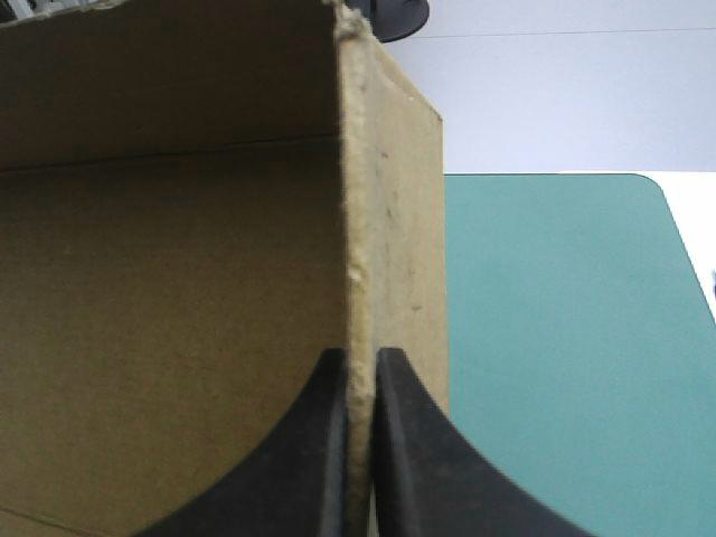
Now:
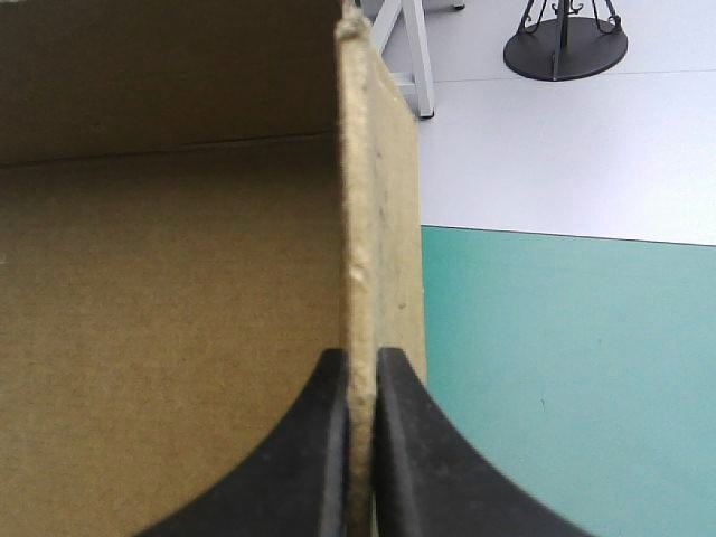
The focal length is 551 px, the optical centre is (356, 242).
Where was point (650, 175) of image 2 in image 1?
[457, 132]
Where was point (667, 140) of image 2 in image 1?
[469, 100]
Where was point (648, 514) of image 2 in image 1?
[451, 392]
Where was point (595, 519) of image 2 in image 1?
hidden
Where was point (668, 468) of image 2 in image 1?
[464, 354]
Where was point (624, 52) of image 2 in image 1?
[427, 16]
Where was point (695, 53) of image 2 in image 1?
[488, 22]
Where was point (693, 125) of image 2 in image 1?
[488, 87]
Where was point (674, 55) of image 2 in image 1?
[470, 24]
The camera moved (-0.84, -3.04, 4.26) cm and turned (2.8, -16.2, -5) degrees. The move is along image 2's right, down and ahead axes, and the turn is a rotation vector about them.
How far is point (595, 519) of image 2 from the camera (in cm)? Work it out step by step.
In image 1: hidden, so can't triangulate
Depth by eye ≈ 44.1 cm
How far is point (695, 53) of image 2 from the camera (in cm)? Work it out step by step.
In image 1: (488, 22)
Lens distortion: small
Without the rotation = (488, 22) rotated by (-2.8, 16.2, 5) degrees = (686, 49)
Shift in x = 686 − 695 = -9 px, too small to triangulate
Depth by eye ≈ 231.9 cm
